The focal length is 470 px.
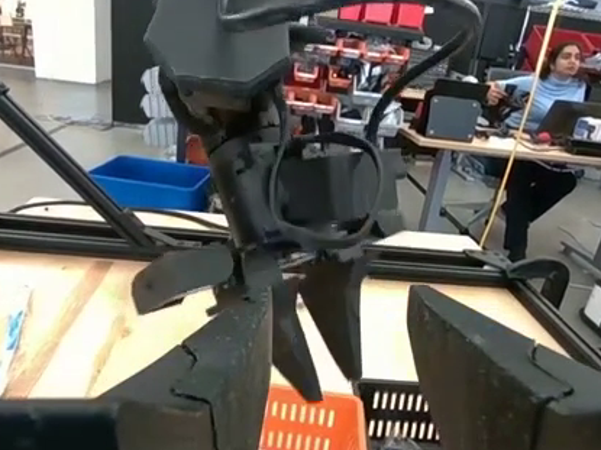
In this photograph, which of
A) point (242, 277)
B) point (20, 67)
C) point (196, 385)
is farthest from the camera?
point (20, 67)

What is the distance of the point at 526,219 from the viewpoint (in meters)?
2.777

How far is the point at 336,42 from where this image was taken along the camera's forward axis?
2.043 metres

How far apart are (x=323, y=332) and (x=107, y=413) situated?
0.893 ft

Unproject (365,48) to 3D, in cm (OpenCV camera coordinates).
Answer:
(28.4, -77.4, 204.5)

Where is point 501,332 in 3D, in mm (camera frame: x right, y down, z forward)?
(34, 18, 79)

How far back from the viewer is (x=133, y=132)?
4127 millimetres

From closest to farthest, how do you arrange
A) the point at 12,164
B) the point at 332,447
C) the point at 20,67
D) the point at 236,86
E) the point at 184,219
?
the point at 236,86, the point at 332,447, the point at 184,219, the point at 12,164, the point at 20,67

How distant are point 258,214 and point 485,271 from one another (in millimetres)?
502

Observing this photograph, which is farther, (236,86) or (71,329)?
(71,329)

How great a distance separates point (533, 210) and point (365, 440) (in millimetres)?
2796

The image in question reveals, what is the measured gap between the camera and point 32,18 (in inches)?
182.52

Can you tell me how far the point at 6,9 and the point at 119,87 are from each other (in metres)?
1.864

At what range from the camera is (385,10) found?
1994 mm

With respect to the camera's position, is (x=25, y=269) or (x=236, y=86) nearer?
(x=236, y=86)

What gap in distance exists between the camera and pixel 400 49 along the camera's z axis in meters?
2.067

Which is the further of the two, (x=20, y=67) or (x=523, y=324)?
(x=20, y=67)

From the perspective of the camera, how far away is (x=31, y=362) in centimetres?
40.7

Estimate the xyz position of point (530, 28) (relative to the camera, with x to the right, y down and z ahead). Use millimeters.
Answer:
(2156, -1847, 4379)

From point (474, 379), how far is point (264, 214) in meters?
0.186

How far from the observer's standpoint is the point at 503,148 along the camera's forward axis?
7.055ft

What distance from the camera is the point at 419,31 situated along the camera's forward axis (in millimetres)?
2024

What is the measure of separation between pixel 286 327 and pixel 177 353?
18.8 cm
